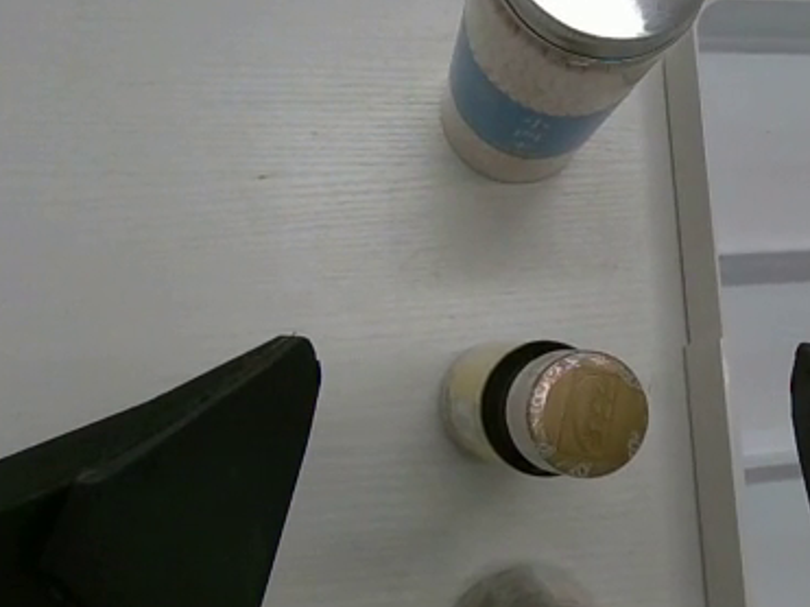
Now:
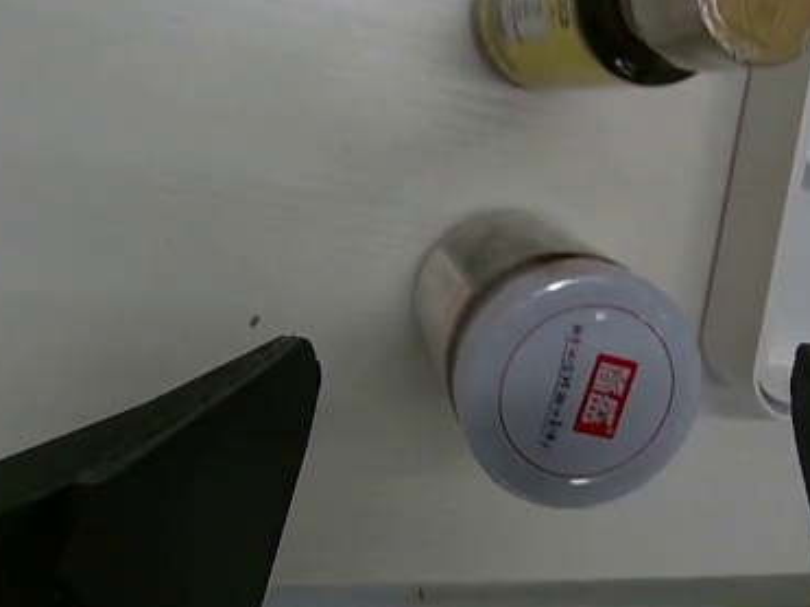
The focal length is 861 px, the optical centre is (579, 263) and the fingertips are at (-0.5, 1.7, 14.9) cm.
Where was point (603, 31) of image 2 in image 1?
[505, 446]
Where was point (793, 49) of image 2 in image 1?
[623, 456]
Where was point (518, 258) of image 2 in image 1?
out of view
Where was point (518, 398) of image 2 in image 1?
out of view
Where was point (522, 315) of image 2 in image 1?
out of view
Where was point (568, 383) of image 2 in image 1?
out of view
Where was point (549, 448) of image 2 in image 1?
out of view
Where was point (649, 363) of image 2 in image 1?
out of view
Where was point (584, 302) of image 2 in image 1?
out of view
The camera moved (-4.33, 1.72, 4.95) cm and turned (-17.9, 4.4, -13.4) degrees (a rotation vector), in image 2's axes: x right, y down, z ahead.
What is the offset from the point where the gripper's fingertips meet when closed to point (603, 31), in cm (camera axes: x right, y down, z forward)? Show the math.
In image 1: (505, 446)
Lens distortion: small
Corrected for the turn = (505, 446) rotated by (17.9, -4.4, 13.4) degrees = (430, 147)
Parallax in x = 430 - 603 = -173 px
Pixels from centre = 430 - 579 = -149 px
Depth = (focal length * move right - pixels from centre * move ahead) / parallax = (861 * (-4.33) - (-149) * 4.95) / (-173) = (-3728.13 - (-737.55)) / (-173) = -2990.58 / (-173) = 17.3 cm
Right of the camera = (x - centre x) * depth / focal length = (603 - 579) * 17.3 / 861 = 0.5 cm
Down from the camera = (y - centre y) * depth / focal length = (31 - 263) * 17.3 / 861 = -4.7 cm
From the fingertips = (right, down, depth) - fingertips = (0.5, -4.7, 17.3) - (-0.5, 1.7, 14.9) = (1.0, -6.4, 2.4) cm
Is that point where the fingertips would close? no
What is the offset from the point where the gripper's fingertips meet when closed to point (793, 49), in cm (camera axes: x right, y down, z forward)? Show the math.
In image 1: (623, 456)
Lens distortion: small
Corrected for the turn = (623, 456) rotated by (17.9, -4.4, 13.4) degrees = (543, 183)
Parallax in x = 543 - 793 = -250 px
Pixels from centre = 543 - 579 = -36 px
Depth = (focal length * move right - pixels from centre * move ahead) / parallax = (861 * (-4.33) - (-36) * 4.95) / (-250) = (-3728.13 - (-178.2)) / (-250) = -3549.93 / (-250) = 14.2 cm
Right of the camera = (x - centre x) * depth / focal length = (793 - 579) * 14.2 / 861 = 3.5 cm
Down from the camera = (y - centre y) * depth / focal length = (49 - 263) * 14.2 / 861 = -3.5 cm
From the fingertips = (right, down, depth) - fingertips = (3.5, -3.5, 14.2) - (-0.5, 1.7, 14.9) = (4.0, -5.2, -0.7) cm
Is that point where the fingertips would close? no
